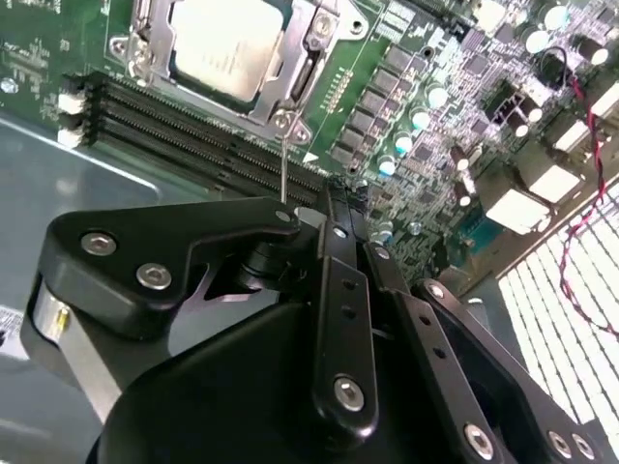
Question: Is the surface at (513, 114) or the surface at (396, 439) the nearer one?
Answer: The surface at (396, 439).

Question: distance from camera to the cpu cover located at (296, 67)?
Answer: About 0.168 m.

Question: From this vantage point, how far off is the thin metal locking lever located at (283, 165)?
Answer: About 0.202 m.

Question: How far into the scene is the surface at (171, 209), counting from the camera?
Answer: About 0.090 m.

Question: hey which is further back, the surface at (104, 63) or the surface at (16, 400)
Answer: The surface at (104, 63).

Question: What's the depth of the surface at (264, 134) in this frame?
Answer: About 0.194 m.

